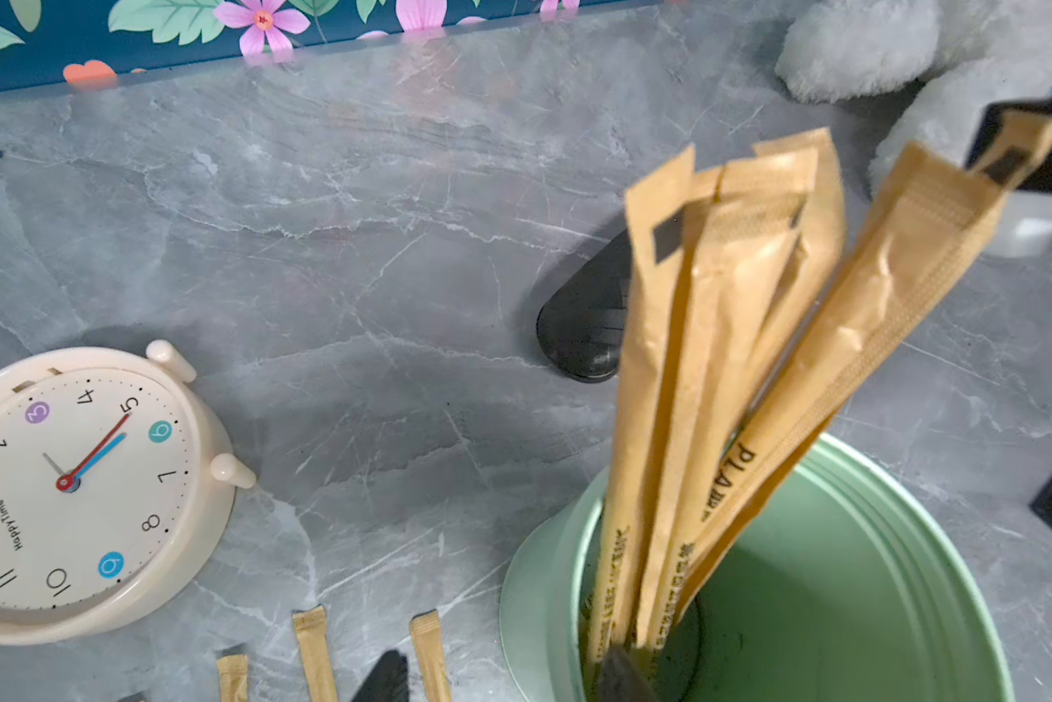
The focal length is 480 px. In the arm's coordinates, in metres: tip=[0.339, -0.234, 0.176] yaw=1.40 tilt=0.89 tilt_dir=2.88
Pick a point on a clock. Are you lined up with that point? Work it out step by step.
Clock: at (72, 479)
Going straight down, the gripper lands at: (477, 645)
Error right in the picture ≈ -0.189 m
Error up in the picture ≈ 0.068 m
Picture right, in the arm's axes = (cos(yaw), sin(yaw)) = (cos(1.40), sin(1.40)) = (0.170, 0.985)
Picture up, in the arm's axes = (-sin(yaw), cos(yaw)) = (-0.985, 0.170)
Move = error right · picture right + error up · picture up = -0.189 · (0.170, 0.985) + 0.068 · (-0.985, 0.170) = (-0.099, -0.175) m
New position = tip + move = (0.339, -0.234) + (-0.099, -0.175) = (0.240, -0.409) m
Length of the move = √((-0.099)² + (-0.175)²) = 0.201 m
Lined up (within 0.02 m)? 0.201 ≥ 0.02, so no
